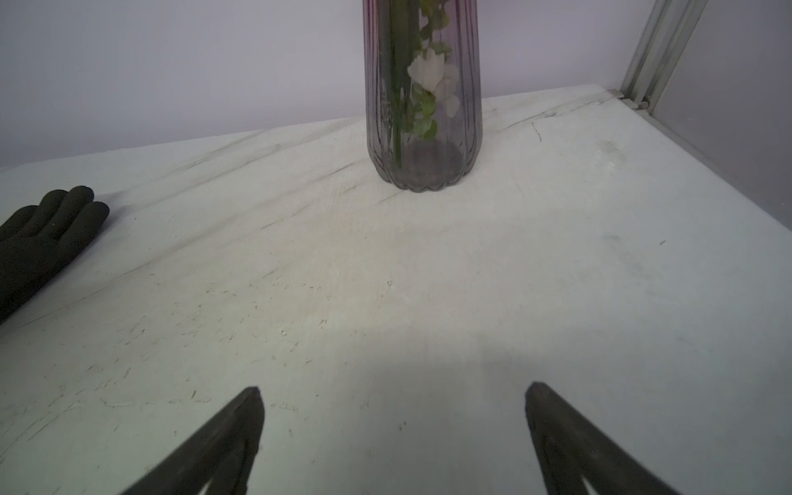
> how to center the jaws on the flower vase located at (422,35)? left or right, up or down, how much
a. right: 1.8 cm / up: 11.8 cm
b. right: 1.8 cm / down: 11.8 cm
a. right: 1.8 cm / up: 11.8 cm
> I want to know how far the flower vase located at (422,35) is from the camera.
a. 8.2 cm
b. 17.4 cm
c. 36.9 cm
b. 17.4 cm
